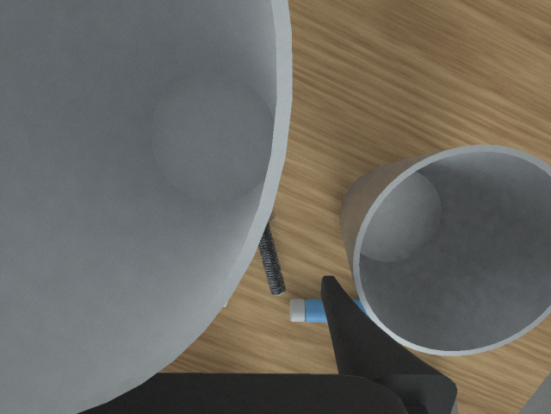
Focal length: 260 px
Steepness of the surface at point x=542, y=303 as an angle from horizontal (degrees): 84
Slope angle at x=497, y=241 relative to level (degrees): 82
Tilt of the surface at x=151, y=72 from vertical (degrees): 1
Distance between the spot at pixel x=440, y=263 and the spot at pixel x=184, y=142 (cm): 18.9
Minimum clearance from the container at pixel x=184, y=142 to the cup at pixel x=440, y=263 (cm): 4.2
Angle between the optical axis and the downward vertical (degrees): 12
